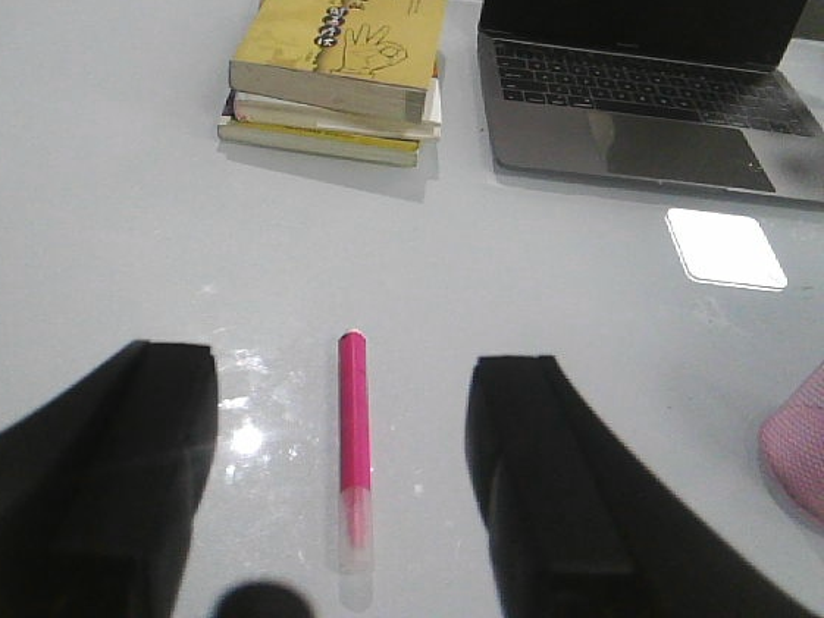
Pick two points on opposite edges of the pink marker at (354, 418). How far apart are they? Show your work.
Real size ≈ 12.3 cm
Edges: (353, 330), (357, 570)
Size in pixels = √((357 − 353)² + (570 − 330)²) = 240 px
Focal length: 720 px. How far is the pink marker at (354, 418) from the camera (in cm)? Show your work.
Depth = focal length × real size ÷ size in pixels = 720 × 12.3 ÷ 240 = 36.9 cm
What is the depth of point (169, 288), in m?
0.44
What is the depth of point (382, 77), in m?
0.51
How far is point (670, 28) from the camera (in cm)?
69.5
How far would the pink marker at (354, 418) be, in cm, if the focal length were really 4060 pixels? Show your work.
Depth = focal length × real size ÷ size in pixels = 4060 × 12.3 ÷ 240 = 208.1 cm
